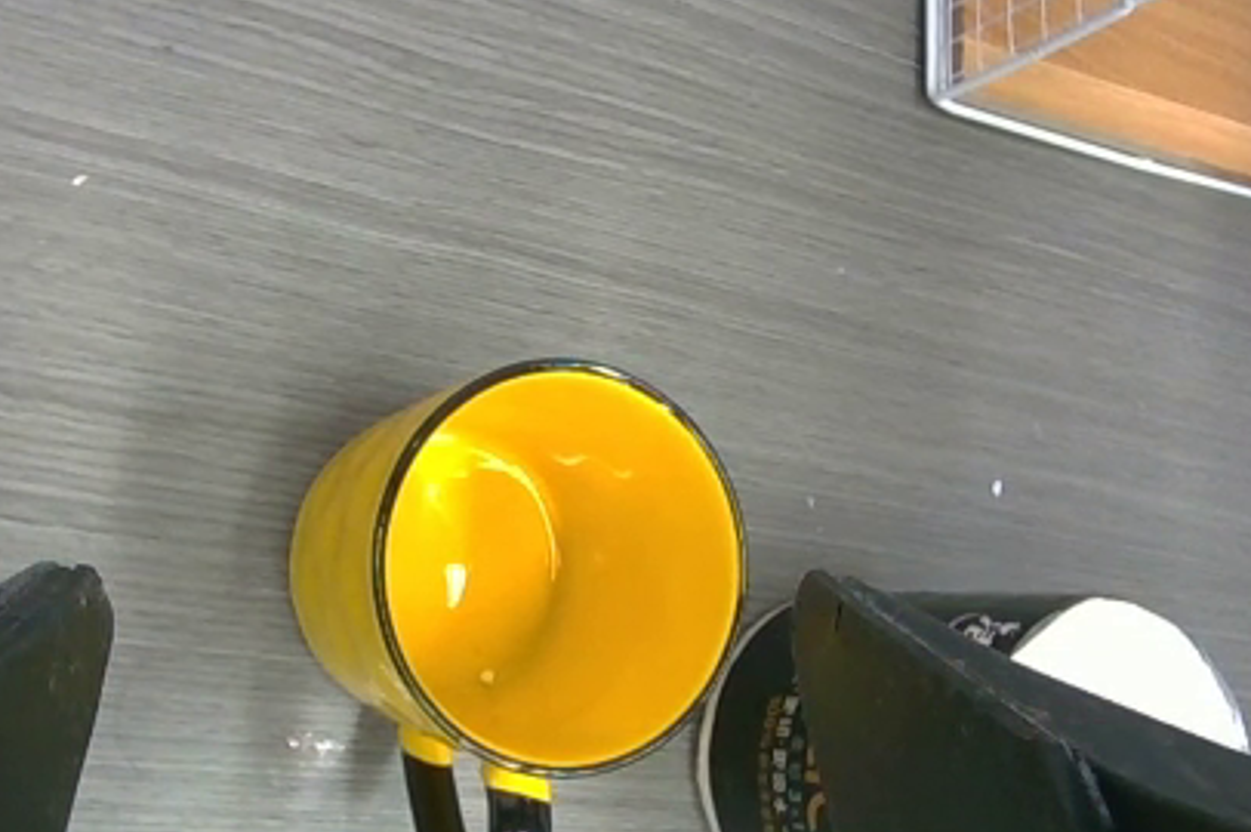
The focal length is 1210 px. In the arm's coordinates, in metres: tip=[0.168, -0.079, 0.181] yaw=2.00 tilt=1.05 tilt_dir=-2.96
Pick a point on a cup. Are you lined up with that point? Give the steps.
Cup: at (522, 553)
Going straight down, the gripper lands at: (188, 605)
Offset right in the image ≈ 0.089 m
Offset up in the image ≈ 0.014 m
Image right, in the arm's axes = (cos(yaw), sin(yaw)) = (cos(2.00), sin(2.00)) = (-0.416, 0.909)
Image up, in the arm's axes = (-sin(yaw), cos(yaw)) = (-0.909, -0.416)
Move = offset right × image right + offset up × image up = 0.089 × (-0.416, 0.909) + 0.014 × (-0.909, -0.416) = (-0.050, 0.075) m
Goal = tip + move = (0.168, -0.079) + (-0.050, 0.075) = (0.118, -0.004) m
Length of the move = √((-0.050)² + 0.075²) = 0.090 m
Lined up (within 0.02 m)? 0.090 ≥ 0.02, so no
